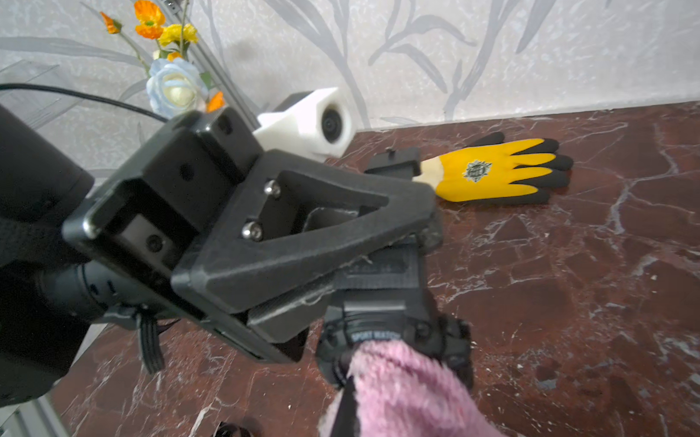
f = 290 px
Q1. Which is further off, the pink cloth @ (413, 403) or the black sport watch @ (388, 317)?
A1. It's the black sport watch.

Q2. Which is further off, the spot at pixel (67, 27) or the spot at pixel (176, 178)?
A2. It's the spot at pixel (67, 27).

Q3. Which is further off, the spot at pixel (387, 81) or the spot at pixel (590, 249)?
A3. It's the spot at pixel (387, 81).

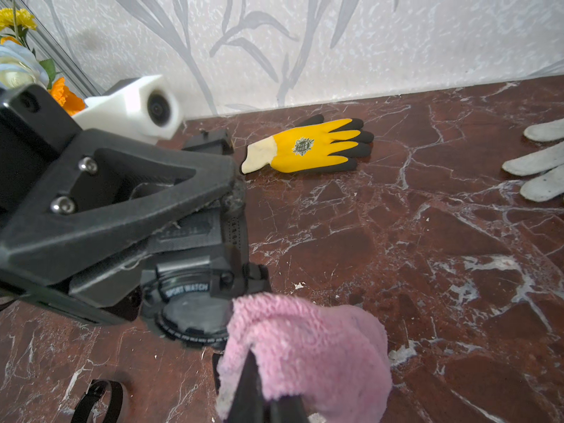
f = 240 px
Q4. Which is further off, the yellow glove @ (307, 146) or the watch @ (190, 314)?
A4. It's the yellow glove.

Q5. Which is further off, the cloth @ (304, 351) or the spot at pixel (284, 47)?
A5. It's the spot at pixel (284, 47).

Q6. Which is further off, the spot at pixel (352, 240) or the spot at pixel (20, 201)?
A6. It's the spot at pixel (352, 240).

